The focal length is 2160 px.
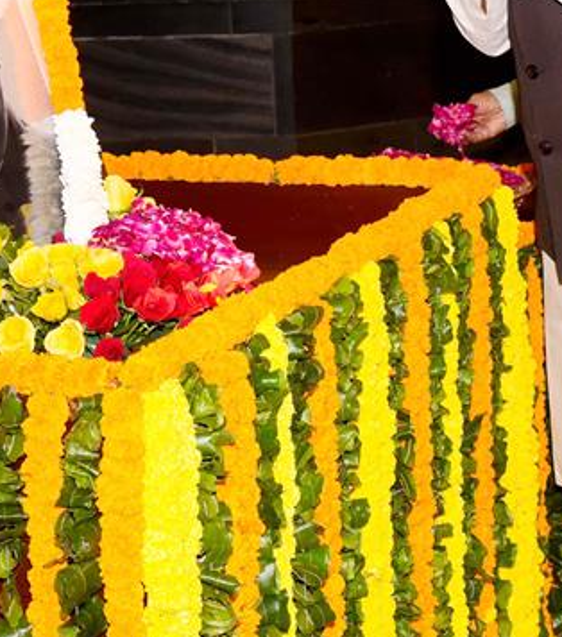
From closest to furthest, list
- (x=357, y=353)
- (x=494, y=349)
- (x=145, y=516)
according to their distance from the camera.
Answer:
(x=145, y=516)
(x=357, y=353)
(x=494, y=349)

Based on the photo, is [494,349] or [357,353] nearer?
[357,353]

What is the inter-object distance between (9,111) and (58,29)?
17 cm

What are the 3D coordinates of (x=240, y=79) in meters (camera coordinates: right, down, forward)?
(-0.13, -0.80, 7.21)

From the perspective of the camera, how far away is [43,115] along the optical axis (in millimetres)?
2628

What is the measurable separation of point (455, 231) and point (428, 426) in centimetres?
28

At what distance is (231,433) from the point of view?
2.15m

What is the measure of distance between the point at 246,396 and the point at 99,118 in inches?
210

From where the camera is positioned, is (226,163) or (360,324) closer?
(360,324)

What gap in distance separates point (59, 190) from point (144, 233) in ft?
0.59

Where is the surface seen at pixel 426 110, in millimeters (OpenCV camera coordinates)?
(520, -745, 7690)

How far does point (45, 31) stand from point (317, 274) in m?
0.50

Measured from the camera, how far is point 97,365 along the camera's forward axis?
211 centimetres

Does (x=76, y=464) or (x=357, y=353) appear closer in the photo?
(x=76, y=464)

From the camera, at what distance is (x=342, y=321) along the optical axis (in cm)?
246

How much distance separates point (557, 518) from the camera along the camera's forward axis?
3.28 meters

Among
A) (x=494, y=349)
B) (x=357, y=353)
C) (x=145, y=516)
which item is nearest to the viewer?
(x=145, y=516)

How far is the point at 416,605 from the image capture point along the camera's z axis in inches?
108

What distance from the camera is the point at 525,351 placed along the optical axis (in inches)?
121

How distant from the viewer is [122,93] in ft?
24.1

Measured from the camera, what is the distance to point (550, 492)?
325 cm

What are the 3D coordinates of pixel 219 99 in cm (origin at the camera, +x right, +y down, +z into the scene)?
(-21, -73, 723)

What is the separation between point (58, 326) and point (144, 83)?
5071 millimetres
